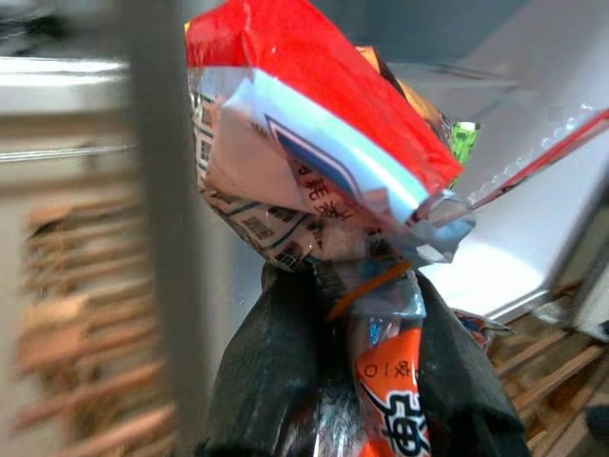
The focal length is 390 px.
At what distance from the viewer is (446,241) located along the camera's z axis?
0.062 m

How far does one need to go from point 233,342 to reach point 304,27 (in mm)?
54

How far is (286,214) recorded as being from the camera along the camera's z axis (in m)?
0.069

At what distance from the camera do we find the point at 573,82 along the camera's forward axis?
358 mm

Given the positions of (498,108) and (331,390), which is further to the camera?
(498,108)

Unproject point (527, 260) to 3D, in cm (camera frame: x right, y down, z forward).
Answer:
(24.6, 3.4, 42.9)

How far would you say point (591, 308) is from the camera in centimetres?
39.1

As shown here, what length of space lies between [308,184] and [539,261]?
0.442 m

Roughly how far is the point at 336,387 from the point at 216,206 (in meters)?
0.039

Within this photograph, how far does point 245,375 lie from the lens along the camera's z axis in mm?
59

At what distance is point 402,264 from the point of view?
0.066 meters

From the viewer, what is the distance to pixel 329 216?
2.53 inches

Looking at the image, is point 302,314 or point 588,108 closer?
point 302,314

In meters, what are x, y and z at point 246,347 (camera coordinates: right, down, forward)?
(-0.010, 0.019, 0.063)

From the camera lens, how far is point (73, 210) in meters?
0.515

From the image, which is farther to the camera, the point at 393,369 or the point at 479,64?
the point at 479,64

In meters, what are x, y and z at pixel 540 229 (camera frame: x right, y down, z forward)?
(0.250, 0.000, 0.412)

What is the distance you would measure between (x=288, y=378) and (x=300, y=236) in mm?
25

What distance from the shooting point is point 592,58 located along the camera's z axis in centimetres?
34.4
